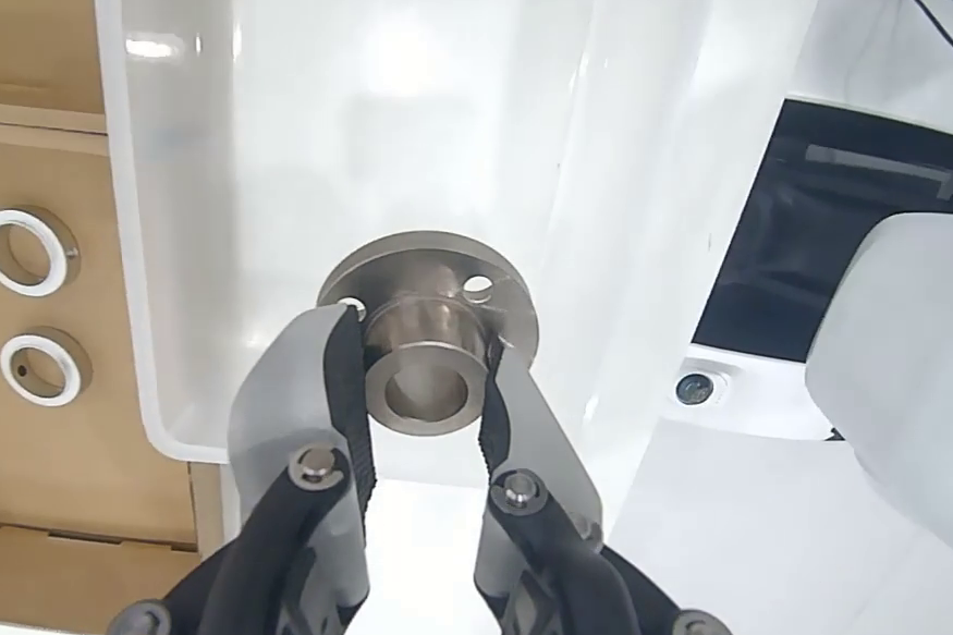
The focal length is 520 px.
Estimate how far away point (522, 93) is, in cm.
25.4
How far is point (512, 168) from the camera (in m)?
0.270
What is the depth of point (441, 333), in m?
0.118
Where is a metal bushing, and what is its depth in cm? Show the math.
Location: (432, 296)
Opposite edges: (365, 359), (525, 285)
Apparent size = √((525 − 365)² + (359 − 285)²) = 176 px
Actual size ≈ 4.3 cm
Distance = focal length × actual size / apparent size = 520 × 4.3 / 176 = 12.7 cm
